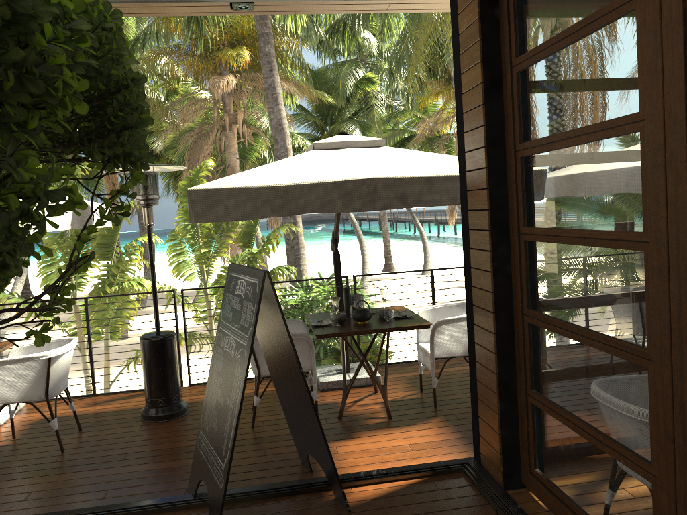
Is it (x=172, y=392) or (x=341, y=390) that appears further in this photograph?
(x=341, y=390)

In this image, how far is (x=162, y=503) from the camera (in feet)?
11.5

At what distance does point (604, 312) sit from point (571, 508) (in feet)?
3.52

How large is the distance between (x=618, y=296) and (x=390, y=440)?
92.1 inches

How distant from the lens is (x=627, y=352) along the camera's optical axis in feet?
7.86

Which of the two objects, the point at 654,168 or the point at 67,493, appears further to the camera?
the point at 67,493

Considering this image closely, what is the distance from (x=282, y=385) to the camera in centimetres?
368

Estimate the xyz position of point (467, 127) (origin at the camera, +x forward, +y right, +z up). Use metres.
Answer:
(3.54, 0.74, 0.71)

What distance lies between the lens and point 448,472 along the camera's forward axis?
146 inches

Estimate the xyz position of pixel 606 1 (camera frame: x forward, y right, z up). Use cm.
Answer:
(237, 105, 97)

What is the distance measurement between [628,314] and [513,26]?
1658mm

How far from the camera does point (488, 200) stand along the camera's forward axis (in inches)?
131

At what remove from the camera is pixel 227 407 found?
3.22 m

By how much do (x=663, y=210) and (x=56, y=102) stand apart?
2.04m

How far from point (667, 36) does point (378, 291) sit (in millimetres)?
24927

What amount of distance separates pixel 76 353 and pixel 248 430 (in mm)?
15034

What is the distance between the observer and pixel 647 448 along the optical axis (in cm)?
232

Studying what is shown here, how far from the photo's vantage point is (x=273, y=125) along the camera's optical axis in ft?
39.3

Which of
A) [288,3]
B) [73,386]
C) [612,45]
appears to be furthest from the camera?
[73,386]

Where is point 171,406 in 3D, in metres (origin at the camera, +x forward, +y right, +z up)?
(5.06, -1.46, -1.37)

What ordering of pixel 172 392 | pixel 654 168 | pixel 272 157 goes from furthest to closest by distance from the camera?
pixel 272 157, pixel 172 392, pixel 654 168

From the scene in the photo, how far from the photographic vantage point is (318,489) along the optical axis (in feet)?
11.7

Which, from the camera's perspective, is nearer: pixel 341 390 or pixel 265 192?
pixel 265 192
